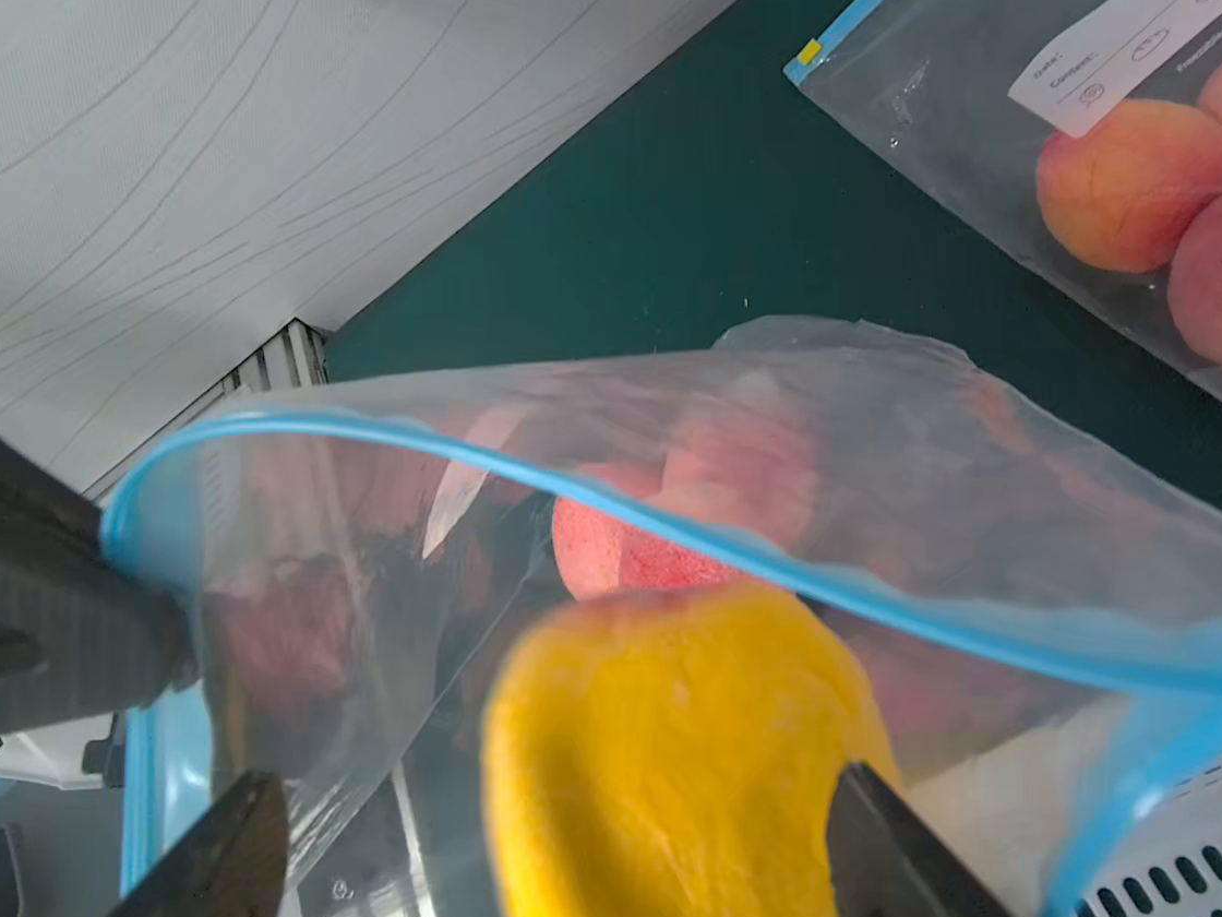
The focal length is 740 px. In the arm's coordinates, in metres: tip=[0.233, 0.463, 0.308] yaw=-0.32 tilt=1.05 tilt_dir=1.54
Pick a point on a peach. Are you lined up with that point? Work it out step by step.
Peach: pixel (671, 811)
Where the gripper would land if lowered straight down: (604, 819)
Gap right in the image ≈ 0.010 m
Gap up in the image ≈ 0.001 m
Image right, in the arm's axes = (cos(yaw), sin(yaw)) = (cos(-0.32), sin(-0.32)) = (0.949, -0.315)
Image up, in the arm's axes = (-sin(yaw), cos(yaw)) = (0.315, 0.949)
Move = gap right · image right + gap up · image up = 0.010 · (0.949, -0.315) + 0.001 · (0.315, 0.949) = (0.010, -0.002) m
New position = tip + move = (0.233, 0.463) + (0.010, -0.002) = (0.243, 0.461) m
Distance to move = √(0.010² + (-0.002)²) = 0.010 m
Lined up (within 0.02 m)? 0.010 < 0.02, so yes
